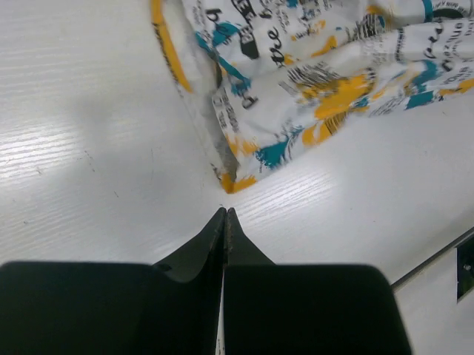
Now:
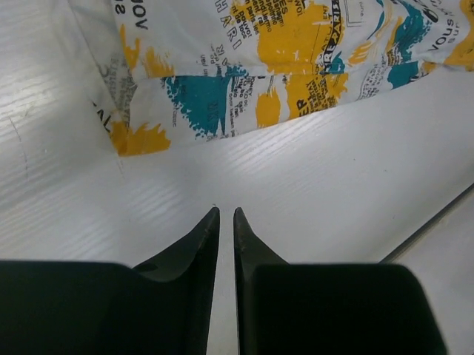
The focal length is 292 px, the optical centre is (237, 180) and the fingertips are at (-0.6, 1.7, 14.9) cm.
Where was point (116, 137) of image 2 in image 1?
[224, 182]
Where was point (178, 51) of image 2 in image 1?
[260, 134]
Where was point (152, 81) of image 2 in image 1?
[248, 157]
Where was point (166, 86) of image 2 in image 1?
[255, 154]
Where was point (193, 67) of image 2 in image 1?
[270, 140]
